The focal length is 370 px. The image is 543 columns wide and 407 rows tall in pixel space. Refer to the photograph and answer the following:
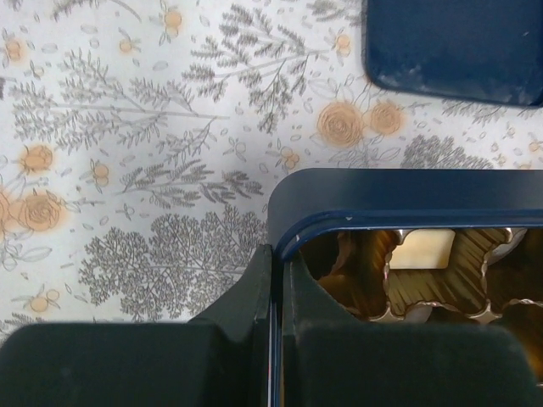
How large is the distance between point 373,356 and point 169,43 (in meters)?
0.30

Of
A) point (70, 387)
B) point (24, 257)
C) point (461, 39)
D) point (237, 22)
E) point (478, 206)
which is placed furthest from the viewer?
point (461, 39)

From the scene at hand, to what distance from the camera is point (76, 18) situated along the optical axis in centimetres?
27.9

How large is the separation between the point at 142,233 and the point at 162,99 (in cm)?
10.4

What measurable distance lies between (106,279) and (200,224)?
3.14 inches

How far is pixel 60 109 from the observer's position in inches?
10.82

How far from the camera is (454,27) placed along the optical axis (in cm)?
31.7

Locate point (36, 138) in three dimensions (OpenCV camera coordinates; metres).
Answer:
(-0.171, -0.047, 0.272)

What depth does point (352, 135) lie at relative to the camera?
302mm

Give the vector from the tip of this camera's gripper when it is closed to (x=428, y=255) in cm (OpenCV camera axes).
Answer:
(7.2, 0.5, 2.3)

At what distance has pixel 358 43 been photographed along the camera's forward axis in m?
0.31

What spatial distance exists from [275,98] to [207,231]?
0.12 m

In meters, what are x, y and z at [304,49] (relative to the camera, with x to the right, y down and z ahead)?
(0.027, -0.127, 0.300)

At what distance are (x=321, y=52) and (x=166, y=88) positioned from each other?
129 millimetres

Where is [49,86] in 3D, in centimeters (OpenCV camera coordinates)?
(-16.4, -8.6, 27.4)

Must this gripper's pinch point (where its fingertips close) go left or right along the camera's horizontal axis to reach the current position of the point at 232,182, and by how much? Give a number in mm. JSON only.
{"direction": "left", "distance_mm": 34}

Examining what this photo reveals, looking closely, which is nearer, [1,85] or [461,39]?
[1,85]

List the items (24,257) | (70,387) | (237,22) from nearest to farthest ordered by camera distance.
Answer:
(70,387), (24,257), (237,22)

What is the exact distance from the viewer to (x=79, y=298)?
0.889 ft

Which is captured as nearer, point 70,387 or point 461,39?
point 70,387

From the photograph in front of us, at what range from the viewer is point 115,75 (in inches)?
11.05

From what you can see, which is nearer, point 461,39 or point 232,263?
point 232,263

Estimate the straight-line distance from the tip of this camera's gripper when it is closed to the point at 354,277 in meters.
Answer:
0.04

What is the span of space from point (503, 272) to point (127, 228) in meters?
0.24

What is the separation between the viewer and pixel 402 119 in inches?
12.15

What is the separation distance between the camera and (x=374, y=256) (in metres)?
0.15

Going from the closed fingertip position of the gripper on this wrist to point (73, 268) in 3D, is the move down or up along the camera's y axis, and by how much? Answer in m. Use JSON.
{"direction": "down", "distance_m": 0.027}
